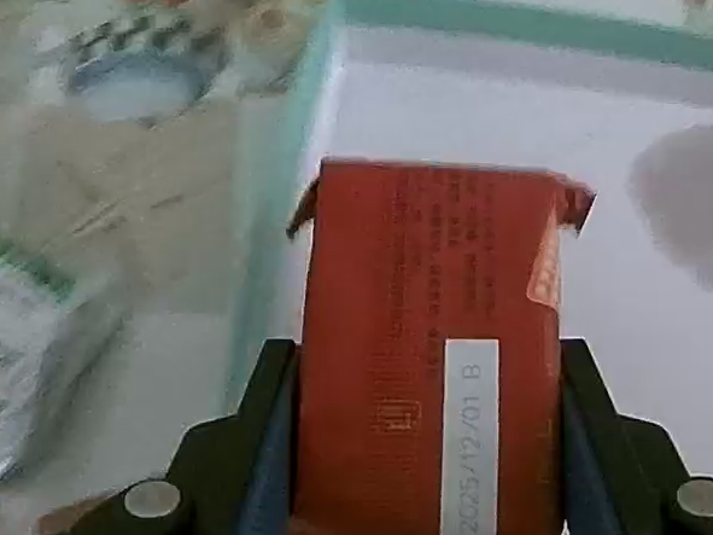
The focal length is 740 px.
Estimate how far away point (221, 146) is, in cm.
19.6
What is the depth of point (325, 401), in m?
0.103
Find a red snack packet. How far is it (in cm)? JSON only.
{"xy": [424, 455], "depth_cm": 10.0}
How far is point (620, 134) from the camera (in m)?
0.198
